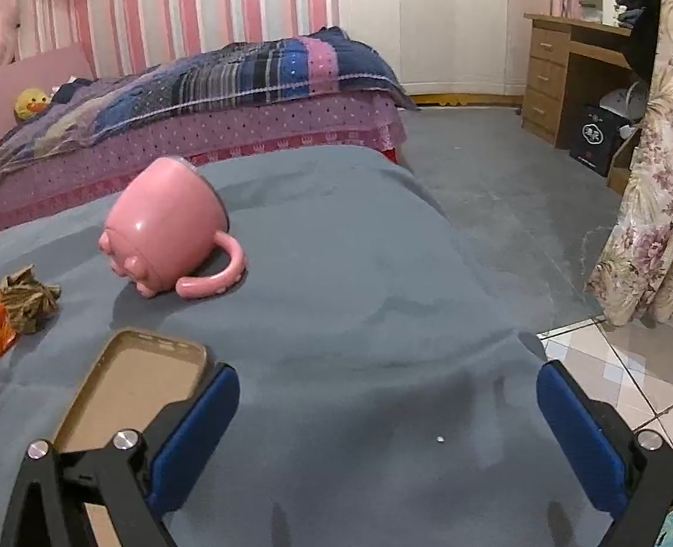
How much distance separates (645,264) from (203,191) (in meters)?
0.785

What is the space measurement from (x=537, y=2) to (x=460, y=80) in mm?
908

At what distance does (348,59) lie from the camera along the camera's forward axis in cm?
95.9

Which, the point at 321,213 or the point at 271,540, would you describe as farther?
the point at 321,213

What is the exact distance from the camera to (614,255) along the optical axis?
61.6 centimetres

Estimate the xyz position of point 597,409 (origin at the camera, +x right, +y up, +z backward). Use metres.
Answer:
(0.065, -0.036, -0.070)

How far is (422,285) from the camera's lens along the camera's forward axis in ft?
0.662

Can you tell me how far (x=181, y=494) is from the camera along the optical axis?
0.069 m

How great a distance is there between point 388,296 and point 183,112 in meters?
1.033

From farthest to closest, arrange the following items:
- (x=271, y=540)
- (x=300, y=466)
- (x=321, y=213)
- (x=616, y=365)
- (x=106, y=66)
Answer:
(x=106, y=66) → (x=616, y=365) → (x=321, y=213) → (x=300, y=466) → (x=271, y=540)

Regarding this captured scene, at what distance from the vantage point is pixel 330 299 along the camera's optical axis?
0.667 feet

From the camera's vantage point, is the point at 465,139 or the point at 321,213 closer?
the point at 321,213

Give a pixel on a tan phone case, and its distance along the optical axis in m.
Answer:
(132,401), 0.158 m

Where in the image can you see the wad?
(29, 298)

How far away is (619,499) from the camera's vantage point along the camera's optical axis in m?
0.047

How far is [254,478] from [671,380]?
0.932 metres

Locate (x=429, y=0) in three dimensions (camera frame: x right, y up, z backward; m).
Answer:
(0.543, 1.776, -1.821)

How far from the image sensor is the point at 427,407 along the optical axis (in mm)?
144

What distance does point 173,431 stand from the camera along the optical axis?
0.076 metres
